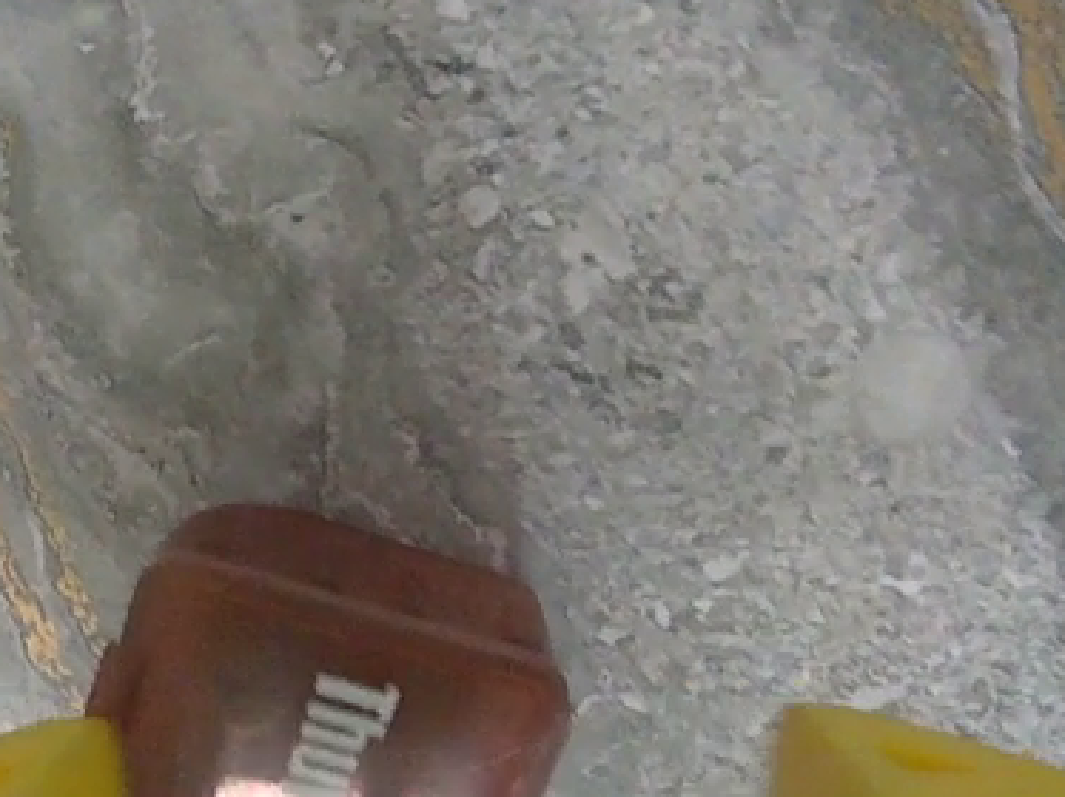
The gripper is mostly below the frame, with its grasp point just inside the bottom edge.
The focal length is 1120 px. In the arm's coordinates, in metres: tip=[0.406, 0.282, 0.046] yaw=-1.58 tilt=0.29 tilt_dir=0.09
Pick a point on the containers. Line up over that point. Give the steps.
Containers: at (331, 730)
Spot straight below the gripper: (446, 766)
Error right in the picture ≈ -0.010 m
Error up in the picture ≈ 0.004 m
Picture right, in the arm's axes = (cos(yaw), sin(yaw)) = (cos(-1.58), sin(-1.58)) = (-0.009, -1.000)
Picture up, in the arm's axes = (-sin(yaw), cos(yaw)) = (1.000, -0.009)
Move = error right × picture right + error up × picture up = -0.010 × (-0.009, -1.000) + 0.004 × (1.000, -0.009) = (0.004, 0.010) m
Target = tip + move = (0.406, 0.282) + (0.004, 0.010) = (0.410, 0.292) m
Length of the move = √(0.004² + 0.010²) = 0.011 m
Lined up already (within 0.02 m)? 0.011 < 0.02, so yes
